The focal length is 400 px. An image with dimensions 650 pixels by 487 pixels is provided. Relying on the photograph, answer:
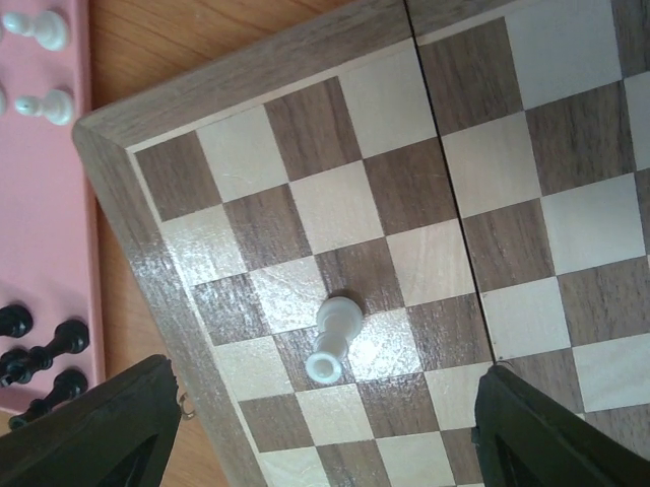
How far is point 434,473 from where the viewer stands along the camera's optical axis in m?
0.181

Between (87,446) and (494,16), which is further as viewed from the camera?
(494,16)

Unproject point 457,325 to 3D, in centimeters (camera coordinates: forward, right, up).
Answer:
(15.9, 5.3, -3.3)

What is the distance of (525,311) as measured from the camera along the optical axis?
15.2 cm

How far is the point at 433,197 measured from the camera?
5.76 inches

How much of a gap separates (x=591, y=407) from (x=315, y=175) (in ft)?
0.474

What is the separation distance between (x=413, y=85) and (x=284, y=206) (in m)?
0.065

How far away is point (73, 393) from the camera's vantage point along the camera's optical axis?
22.8 cm

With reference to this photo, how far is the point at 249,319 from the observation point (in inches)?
6.94

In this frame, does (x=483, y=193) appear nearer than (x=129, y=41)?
Yes

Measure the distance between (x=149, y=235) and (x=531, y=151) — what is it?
0.510 ft

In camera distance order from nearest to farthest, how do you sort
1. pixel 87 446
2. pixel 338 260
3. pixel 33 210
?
pixel 87 446
pixel 338 260
pixel 33 210

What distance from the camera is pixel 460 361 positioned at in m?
0.163

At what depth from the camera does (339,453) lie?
0.188 metres

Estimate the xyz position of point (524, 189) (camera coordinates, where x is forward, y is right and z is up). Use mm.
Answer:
(140, 71, 19)

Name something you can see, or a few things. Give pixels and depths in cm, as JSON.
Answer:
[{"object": "board", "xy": [306, 112], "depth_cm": 14.6}]

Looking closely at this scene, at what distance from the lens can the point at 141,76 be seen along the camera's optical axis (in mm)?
180

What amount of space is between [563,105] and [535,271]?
0.059 metres
